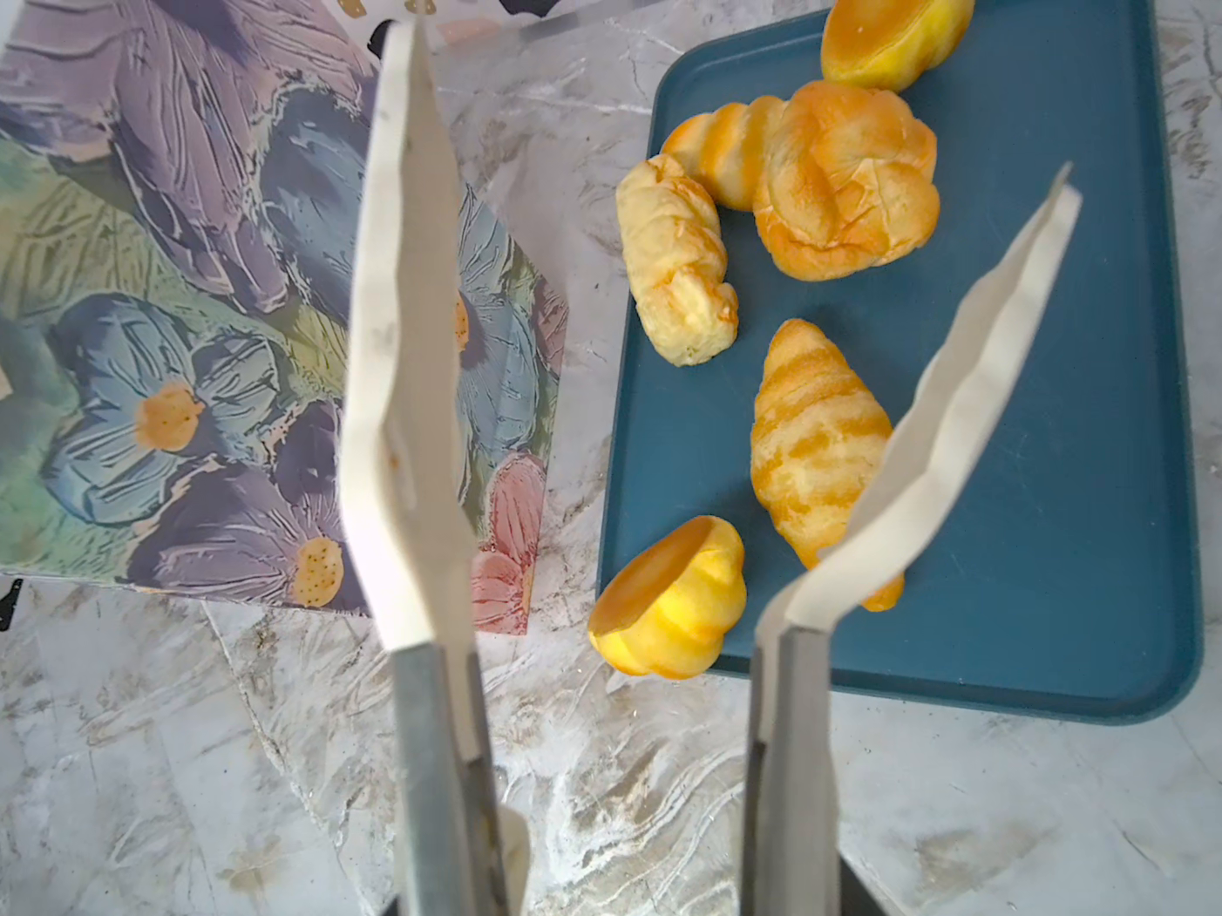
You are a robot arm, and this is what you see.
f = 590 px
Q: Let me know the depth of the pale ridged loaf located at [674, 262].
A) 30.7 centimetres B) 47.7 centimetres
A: A) 30.7 centimetres
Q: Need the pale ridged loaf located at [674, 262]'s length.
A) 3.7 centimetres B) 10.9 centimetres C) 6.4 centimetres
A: B) 10.9 centimetres
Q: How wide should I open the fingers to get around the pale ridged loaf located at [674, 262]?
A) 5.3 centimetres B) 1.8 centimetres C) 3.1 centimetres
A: A) 5.3 centimetres
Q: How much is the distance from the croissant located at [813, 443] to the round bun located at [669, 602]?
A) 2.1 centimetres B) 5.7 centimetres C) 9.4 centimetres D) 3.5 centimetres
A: C) 9.4 centimetres
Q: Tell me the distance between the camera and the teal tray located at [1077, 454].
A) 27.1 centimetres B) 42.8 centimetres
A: A) 27.1 centimetres
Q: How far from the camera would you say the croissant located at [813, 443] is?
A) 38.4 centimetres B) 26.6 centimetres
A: B) 26.6 centimetres
